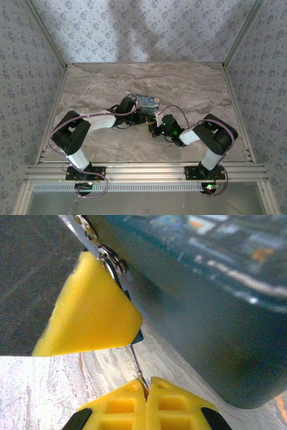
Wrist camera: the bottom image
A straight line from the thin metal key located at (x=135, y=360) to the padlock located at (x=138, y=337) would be 3 cm long.
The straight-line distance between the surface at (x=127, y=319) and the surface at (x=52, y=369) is 12 cm.
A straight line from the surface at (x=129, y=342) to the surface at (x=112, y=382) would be 6 cm long.
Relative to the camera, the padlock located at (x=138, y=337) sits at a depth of 8 cm.
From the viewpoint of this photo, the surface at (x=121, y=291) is 7 cm away.
